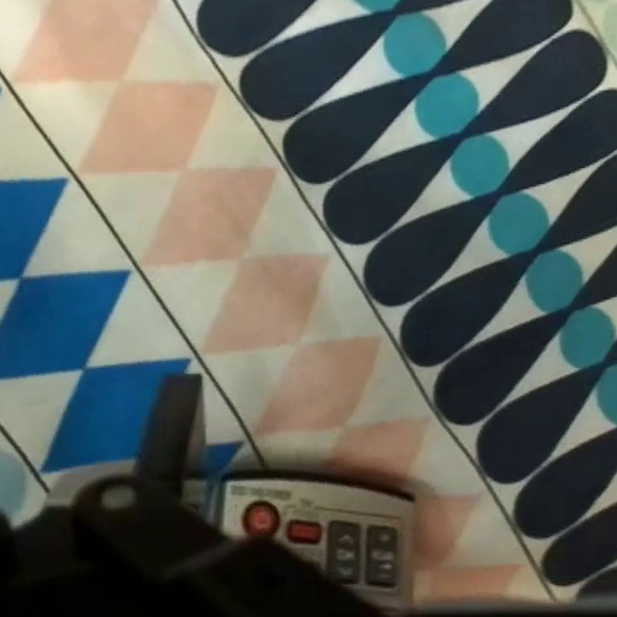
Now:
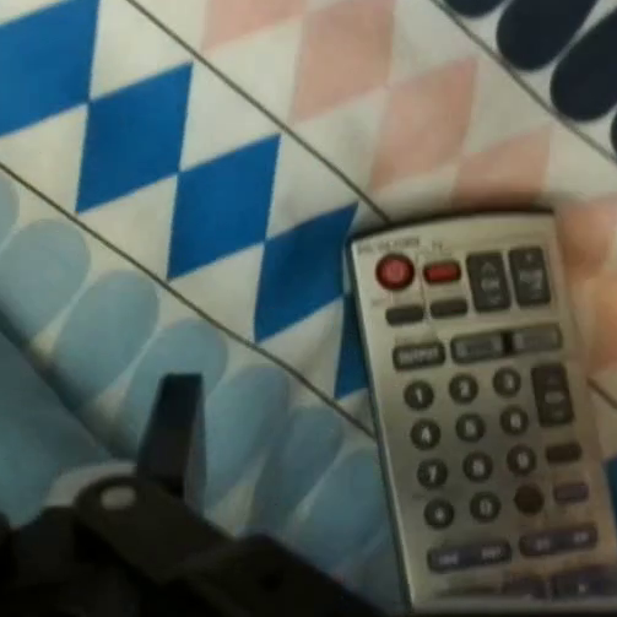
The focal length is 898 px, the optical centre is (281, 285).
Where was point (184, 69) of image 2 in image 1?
[121, 274]
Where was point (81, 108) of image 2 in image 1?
[11, 282]
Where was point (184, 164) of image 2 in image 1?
[92, 363]
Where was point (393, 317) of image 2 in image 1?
hidden
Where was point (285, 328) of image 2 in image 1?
hidden
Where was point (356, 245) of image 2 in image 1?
[231, 484]
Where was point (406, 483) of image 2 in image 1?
out of view
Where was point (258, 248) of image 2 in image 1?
hidden
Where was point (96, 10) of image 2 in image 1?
[57, 198]
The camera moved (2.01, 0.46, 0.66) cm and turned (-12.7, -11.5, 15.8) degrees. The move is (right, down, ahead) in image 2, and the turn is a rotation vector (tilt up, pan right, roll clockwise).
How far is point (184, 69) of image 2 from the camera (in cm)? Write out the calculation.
Match in image 1: (121, 274)
Lens distortion: small
Corrected for the turn = (121, 274) rotated by (12.7, 11.5, -15.8) degrees = (275, 95)
Disparity in x = 275 - 184 = 91 px
Pixels from centre = 275 - 281 = -6 px
Depth = (focal length × move right - pixels from centre × move ahead) / disparity = (898 × 2.01 - (-6) × 0.66) / 91 = (1804.98 - (-3.96)) / 91 = 1808.94 / 91 = 19.9 cm
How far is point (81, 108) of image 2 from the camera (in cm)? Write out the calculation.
Match in image 1: (11, 282)
Lens distortion: small
Corrected for the turn = (11, 282) rotated by (12.7, 11.5, -15.8) degrees = (176, 134)
Disparity in x = 176 - 81 = 95 px
Pixels from centre = 176 - 281 = -105 px
Depth = (focal length × move right - pixels from centre × move ahead) / disparity = (898 × 2.01 - (-105) × 0.66) / 95 = (1804.98 - (-69.3)) / 95 = 1874.28 / 95 = 19.7 cm
